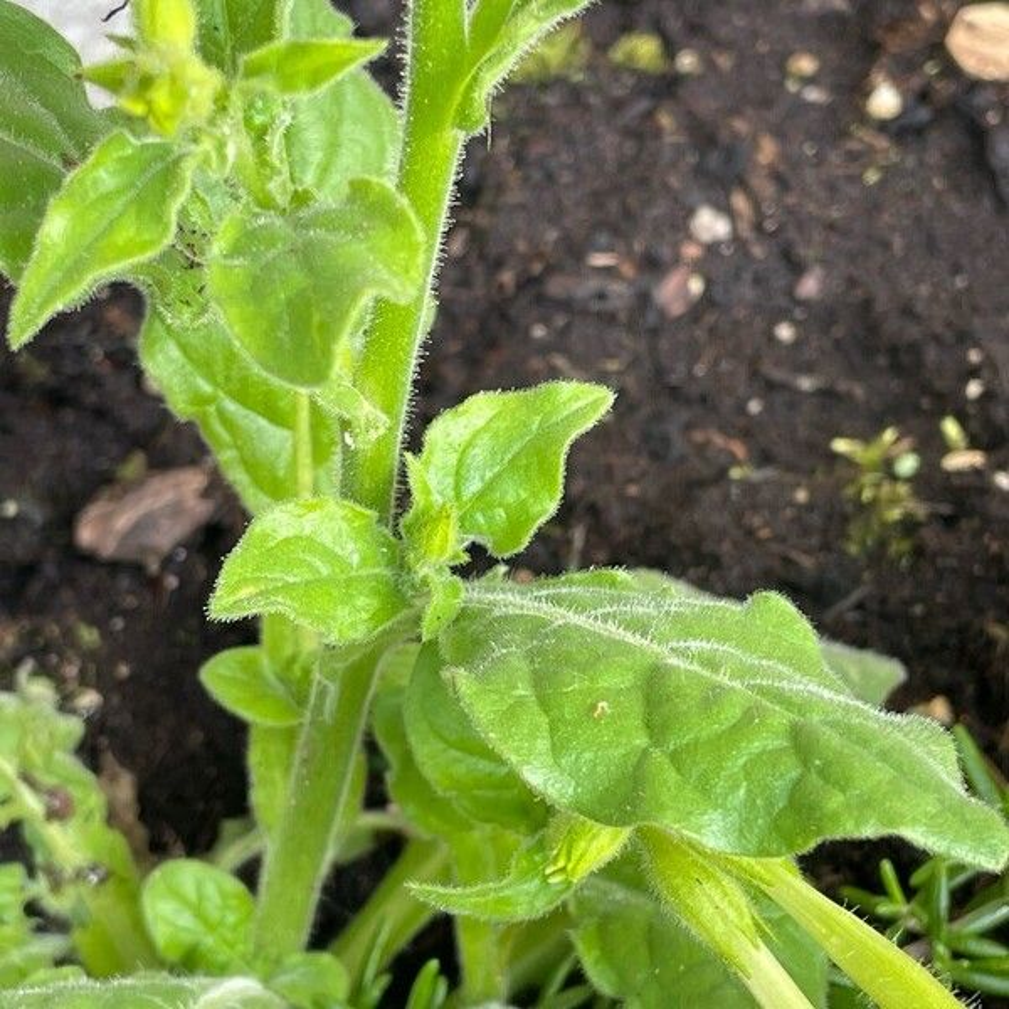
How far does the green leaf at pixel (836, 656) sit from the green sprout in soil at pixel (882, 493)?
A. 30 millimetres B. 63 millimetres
B
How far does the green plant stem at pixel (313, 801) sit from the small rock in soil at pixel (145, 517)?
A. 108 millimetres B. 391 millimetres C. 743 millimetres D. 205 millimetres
A
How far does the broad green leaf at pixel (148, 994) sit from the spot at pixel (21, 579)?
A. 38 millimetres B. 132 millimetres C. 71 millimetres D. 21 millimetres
B
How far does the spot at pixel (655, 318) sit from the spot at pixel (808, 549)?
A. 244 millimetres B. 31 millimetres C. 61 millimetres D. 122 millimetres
C
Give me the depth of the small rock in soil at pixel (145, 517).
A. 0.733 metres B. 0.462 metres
B
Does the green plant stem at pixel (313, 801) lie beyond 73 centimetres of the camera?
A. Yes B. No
B
